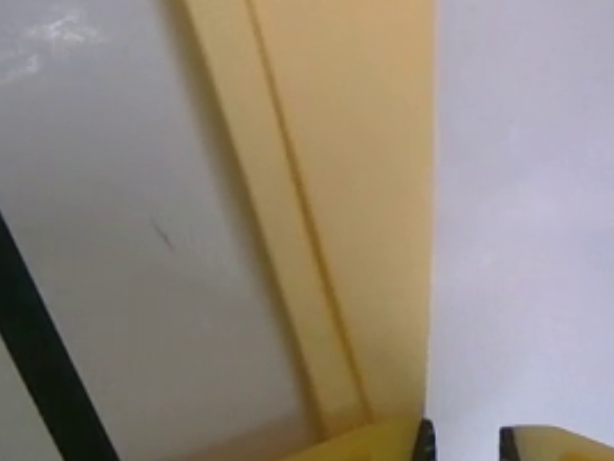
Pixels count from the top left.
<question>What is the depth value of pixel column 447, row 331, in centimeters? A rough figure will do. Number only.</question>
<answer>11</answer>
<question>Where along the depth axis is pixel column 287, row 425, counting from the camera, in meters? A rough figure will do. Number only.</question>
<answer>0.09</answer>
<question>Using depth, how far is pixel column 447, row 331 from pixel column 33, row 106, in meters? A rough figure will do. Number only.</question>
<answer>0.05</answer>
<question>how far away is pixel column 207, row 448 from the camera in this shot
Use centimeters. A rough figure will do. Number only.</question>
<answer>9</answer>
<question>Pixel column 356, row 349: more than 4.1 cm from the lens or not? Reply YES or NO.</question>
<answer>YES</answer>
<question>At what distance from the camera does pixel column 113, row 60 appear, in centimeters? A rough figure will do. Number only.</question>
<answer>8</answer>
